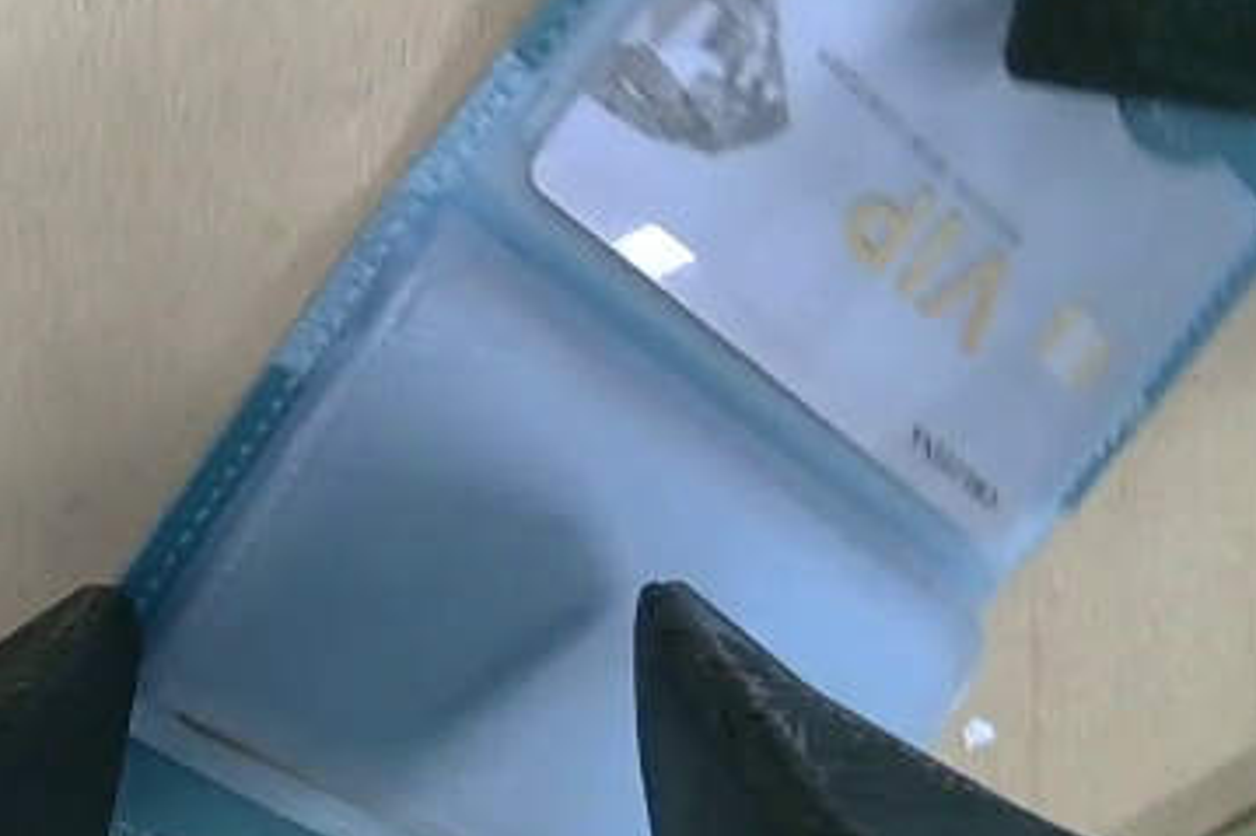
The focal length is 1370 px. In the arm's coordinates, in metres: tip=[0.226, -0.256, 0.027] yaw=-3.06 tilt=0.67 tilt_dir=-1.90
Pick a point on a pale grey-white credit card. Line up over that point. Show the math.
Pale grey-white credit card: pixel (893, 180)
Going straight down, the gripper lands at: (367, 597)
Gap right in the image ≈ 0.064 m
Gap up in the image ≈ 0.045 m
Image right, in the arm's axes = (cos(yaw), sin(yaw)) = (cos(-3.06), sin(-3.06)) = (-0.997, -0.082)
Image up, in the arm's axes = (-sin(yaw), cos(yaw)) = (0.082, -0.997)
Move = gap right × image right + gap up × image up = 0.064 × (-0.997, -0.082) + 0.045 × (0.082, -0.997) = (-0.060, -0.050) m
New position = tip + move = (0.226, -0.256) + (-0.060, -0.050) = (0.166, -0.306) m
Length of the move = √((-0.060)² + (-0.050)²) = 0.078 m
Lined up before moving (within 0.02 m)? 0.078 ≥ 0.02, so no
